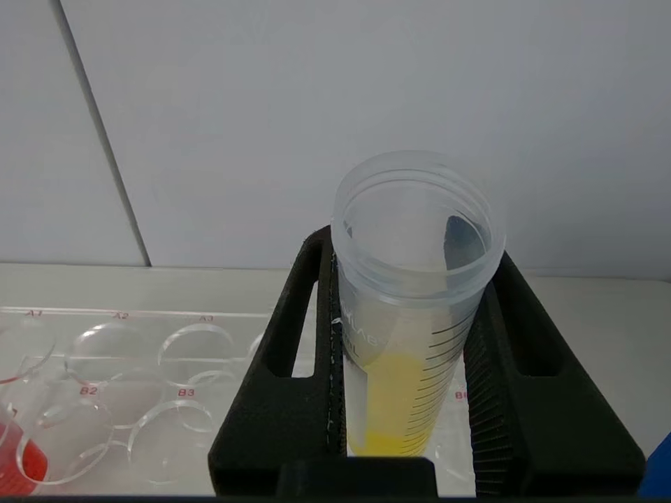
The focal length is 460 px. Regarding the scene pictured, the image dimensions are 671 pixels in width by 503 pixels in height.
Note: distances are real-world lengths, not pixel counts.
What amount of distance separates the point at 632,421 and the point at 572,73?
0.644 feet

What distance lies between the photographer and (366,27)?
0.714 feet

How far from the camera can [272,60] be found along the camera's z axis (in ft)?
0.748

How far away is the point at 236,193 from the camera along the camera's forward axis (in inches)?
11.13

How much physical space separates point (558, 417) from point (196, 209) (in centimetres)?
25.9

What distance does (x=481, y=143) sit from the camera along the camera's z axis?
0.259 meters

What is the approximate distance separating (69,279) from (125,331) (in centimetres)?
7.5

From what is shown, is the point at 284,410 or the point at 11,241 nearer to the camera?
the point at 284,410

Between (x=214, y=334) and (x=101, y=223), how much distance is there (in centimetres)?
10.7

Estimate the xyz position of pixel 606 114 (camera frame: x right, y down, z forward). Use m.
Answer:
(0.152, -0.077, 0.247)

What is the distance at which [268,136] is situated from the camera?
256 millimetres

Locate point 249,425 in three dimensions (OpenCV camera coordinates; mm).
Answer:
(-13, 27, 70)

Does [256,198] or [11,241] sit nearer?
[256,198]

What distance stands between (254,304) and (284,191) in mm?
78

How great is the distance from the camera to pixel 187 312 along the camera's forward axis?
291 millimetres

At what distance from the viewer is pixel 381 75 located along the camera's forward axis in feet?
0.765

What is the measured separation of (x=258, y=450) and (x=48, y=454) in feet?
0.698

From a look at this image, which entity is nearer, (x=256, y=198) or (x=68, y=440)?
(x=68, y=440)

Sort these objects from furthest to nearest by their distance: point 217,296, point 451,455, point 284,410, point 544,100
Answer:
1. point 217,296
2. point 544,100
3. point 451,455
4. point 284,410

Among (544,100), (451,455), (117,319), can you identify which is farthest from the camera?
(117,319)

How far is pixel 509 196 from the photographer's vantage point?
28.4cm

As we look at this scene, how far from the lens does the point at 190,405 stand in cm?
24.2

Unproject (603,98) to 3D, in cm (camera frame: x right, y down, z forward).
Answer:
(14.6, -8.4, 24.0)
